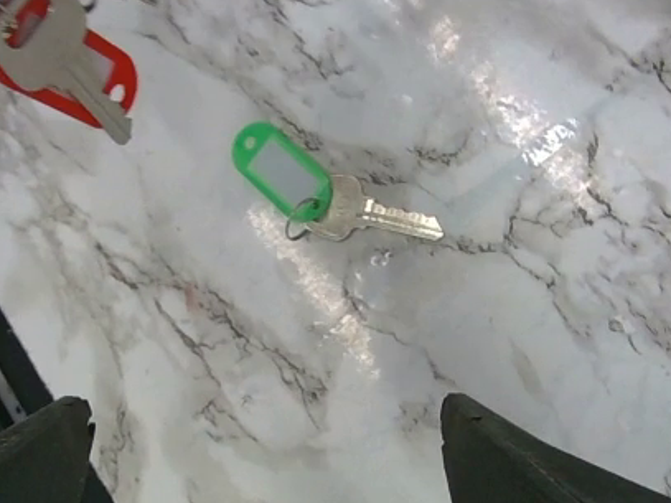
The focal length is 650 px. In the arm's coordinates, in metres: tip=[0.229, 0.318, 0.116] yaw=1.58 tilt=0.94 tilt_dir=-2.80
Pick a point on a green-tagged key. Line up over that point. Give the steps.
Green-tagged key: pixel (286, 173)
Spot straight below the gripper: (382, 375)
Offset right in the picture: about -0.036 m
Offset up in the picture: about 0.077 m
Picture right, in the arm's axes = (cos(yaw), sin(yaw)) = (cos(1.58), sin(1.58)) = (-0.009, 1.000)
Picture up, in the arm's axes = (-sin(yaw), cos(yaw)) = (-1.000, -0.009)
Move = offset right * picture right + offset up * picture up = -0.036 * (-0.009, 1.000) + 0.077 * (-1.000, -0.009) = (-0.077, -0.037) m
Goal = tip + move = (0.229, 0.318) + (-0.077, -0.037) = (0.152, 0.281) m
Length of the move = sqrt((-0.077)^2 + (-0.037)^2) = 0.085 m
Lined up before the move (within 0.02 m)? 0.085 >= 0.02, so no
